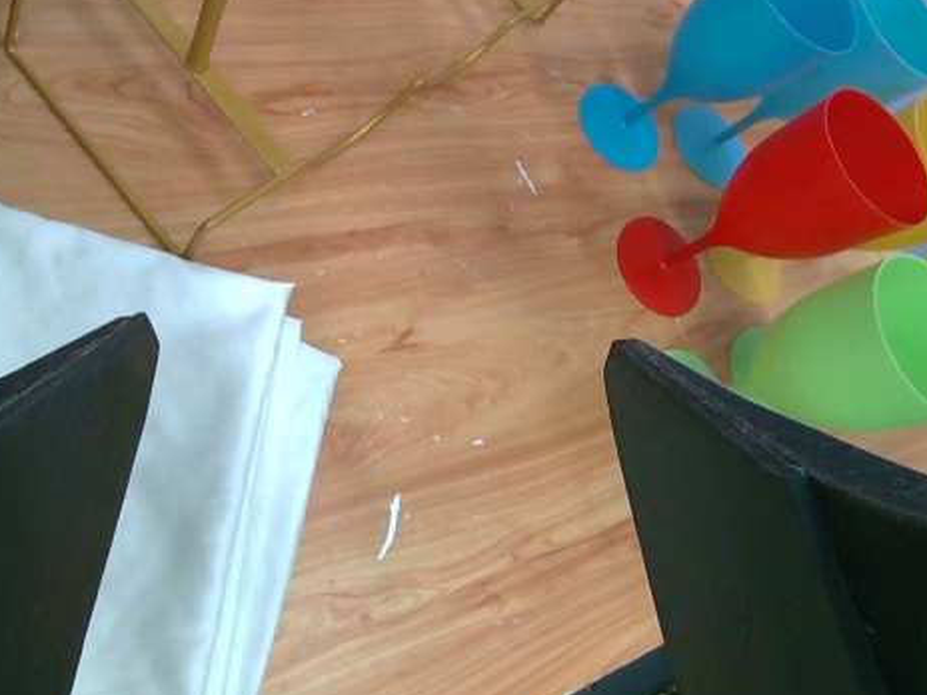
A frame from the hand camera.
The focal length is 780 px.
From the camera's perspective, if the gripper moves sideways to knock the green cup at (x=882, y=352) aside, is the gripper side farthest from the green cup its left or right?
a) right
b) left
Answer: b
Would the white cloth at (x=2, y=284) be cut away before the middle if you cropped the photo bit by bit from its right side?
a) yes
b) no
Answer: b
